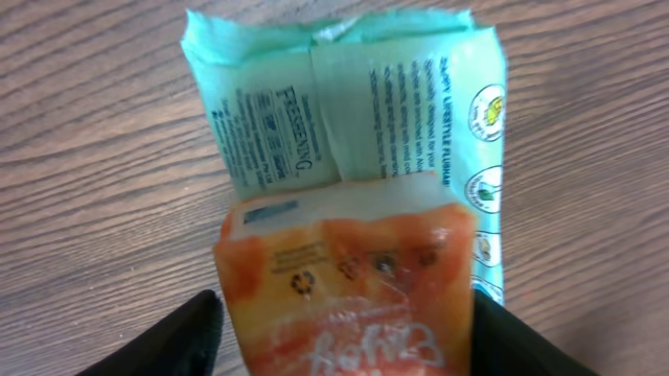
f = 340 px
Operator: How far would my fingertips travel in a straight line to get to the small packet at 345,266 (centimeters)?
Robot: About 3.2 centimeters
